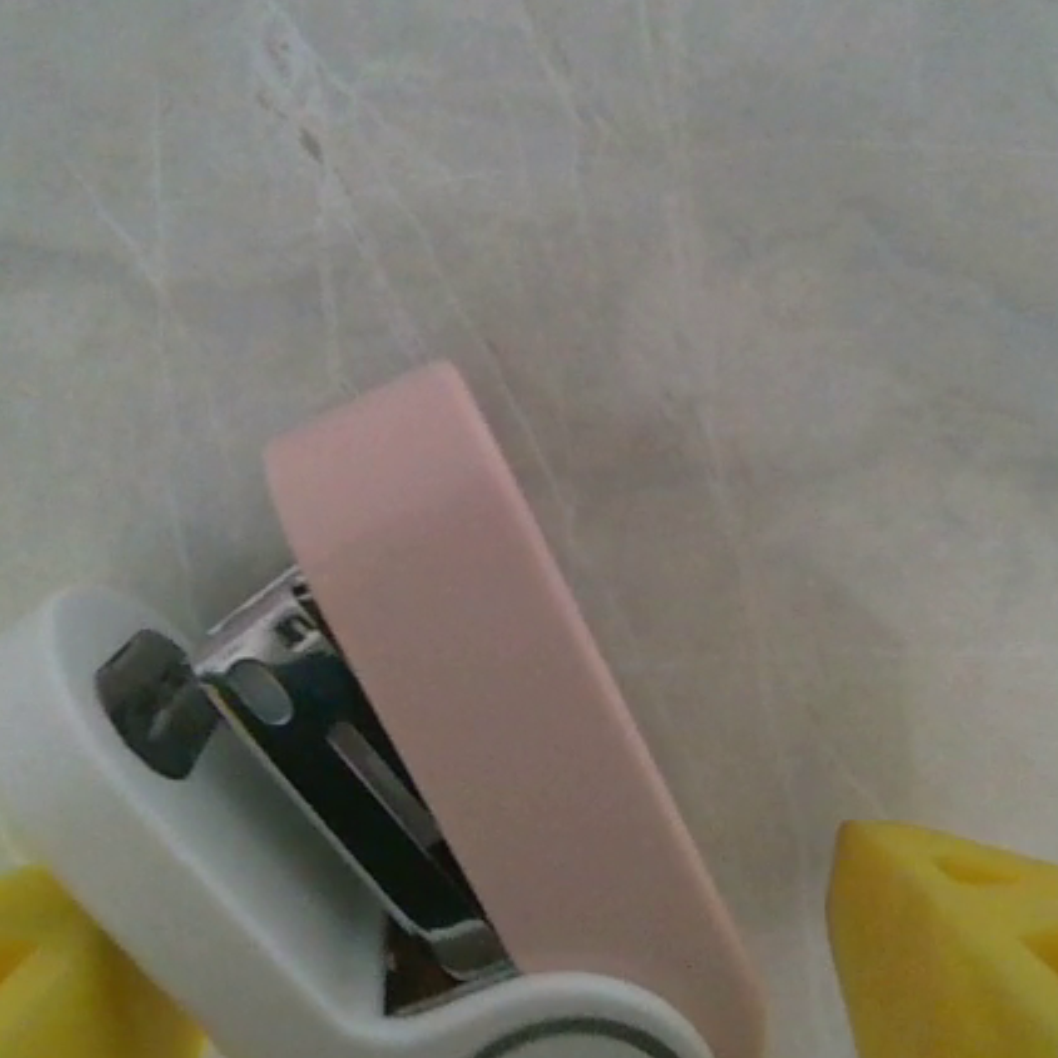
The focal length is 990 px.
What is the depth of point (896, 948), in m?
0.078
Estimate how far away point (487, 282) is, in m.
0.086
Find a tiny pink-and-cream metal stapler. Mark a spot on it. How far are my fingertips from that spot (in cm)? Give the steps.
Where the fingertips would meet: pixel (528, 874), depth: about 9.3 cm
Tiny pink-and-cream metal stapler: pixel (369, 823), depth: about 6.9 cm
Ahead = object depth - fingertip depth = 6.9 - 9.3 = -2.4 cm
Right of the fingertips: about -1.1 cm
Down from the fingertips: about -1.2 cm
Total distance = sqrt(ahead^2 + right^2 + down^2) = sqrt((-2.4)^2 + (-1.1)^2 + (-1.2)^2) = 2.9 cm
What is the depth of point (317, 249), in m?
0.085
